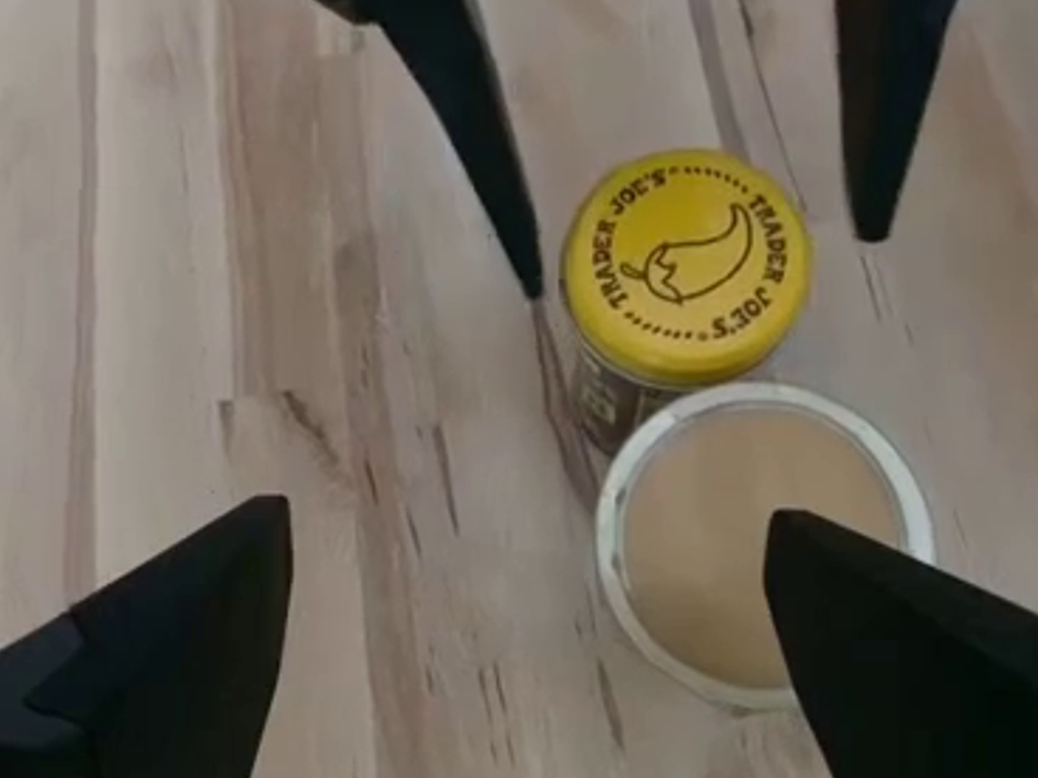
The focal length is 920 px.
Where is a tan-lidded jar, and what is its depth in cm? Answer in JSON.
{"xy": [757, 449], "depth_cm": 16.8}
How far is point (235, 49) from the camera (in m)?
0.344
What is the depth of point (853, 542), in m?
0.095
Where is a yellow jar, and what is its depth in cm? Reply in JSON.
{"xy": [686, 243], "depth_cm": 18.1}
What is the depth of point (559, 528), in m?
0.277
